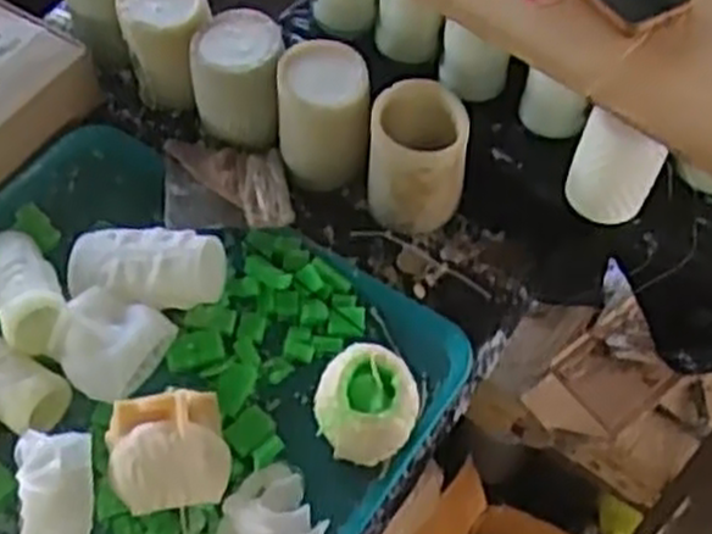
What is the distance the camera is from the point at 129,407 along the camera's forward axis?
0.708 m

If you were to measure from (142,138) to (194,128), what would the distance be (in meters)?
0.052

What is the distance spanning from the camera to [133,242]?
31.26 inches

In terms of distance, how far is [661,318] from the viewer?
0.844m

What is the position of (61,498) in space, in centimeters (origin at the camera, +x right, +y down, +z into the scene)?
(-20.5, 16.1, 68.9)

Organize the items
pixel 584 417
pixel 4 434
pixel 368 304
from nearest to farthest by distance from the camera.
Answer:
pixel 4 434 → pixel 368 304 → pixel 584 417

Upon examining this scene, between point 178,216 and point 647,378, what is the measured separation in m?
0.589

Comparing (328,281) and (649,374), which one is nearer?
(328,281)

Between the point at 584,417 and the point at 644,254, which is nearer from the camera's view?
the point at 644,254

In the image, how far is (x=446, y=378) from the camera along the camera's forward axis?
2.589 ft

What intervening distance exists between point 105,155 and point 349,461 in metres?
0.378

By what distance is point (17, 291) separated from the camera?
2.525 ft

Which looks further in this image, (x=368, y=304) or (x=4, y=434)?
(x=368, y=304)

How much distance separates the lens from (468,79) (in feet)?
2.924

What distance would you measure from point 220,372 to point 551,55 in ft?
1.192

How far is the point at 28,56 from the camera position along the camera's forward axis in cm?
88.5

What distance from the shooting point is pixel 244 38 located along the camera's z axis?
0.858m

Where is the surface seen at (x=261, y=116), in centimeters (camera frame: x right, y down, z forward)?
(-8.5, -13.6, 88.3)

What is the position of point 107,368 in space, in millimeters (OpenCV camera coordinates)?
(-184, 76, 734)

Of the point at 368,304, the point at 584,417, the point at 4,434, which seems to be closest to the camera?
the point at 4,434

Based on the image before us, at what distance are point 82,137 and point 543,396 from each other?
56.5 centimetres

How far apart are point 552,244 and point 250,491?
0.345 metres

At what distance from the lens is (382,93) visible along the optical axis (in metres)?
0.827
